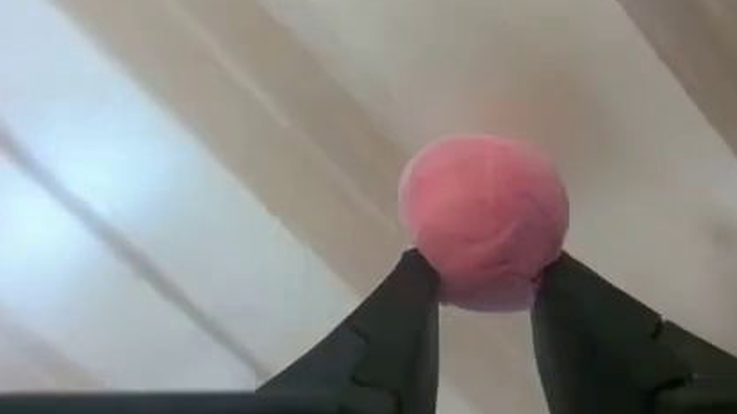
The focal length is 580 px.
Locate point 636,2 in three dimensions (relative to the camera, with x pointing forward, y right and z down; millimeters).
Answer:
(102, 51, -39)

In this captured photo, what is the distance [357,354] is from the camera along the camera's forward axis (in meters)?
0.067

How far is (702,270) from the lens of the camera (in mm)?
124

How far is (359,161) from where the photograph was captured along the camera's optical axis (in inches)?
5.18

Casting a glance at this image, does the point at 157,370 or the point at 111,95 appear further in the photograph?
the point at 157,370

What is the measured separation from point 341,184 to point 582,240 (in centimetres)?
5.7

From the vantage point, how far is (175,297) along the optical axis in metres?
0.164

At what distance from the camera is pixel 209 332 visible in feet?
0.550

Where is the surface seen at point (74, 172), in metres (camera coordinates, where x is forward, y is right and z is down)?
(0.152, -0.073, -0.009)

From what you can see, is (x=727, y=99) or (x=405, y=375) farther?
(x=727, y=99)

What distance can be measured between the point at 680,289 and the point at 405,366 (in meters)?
0.093

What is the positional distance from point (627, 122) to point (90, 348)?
162 millimetres

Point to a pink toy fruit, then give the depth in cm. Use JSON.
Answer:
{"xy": [482, 218], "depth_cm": 9.4}

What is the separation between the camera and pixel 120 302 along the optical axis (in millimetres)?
170

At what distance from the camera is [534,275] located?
0.095 m

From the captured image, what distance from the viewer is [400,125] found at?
0.125 meters

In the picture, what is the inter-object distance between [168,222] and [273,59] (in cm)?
5.4

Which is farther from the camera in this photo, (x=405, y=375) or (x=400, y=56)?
(x=400, y=56)
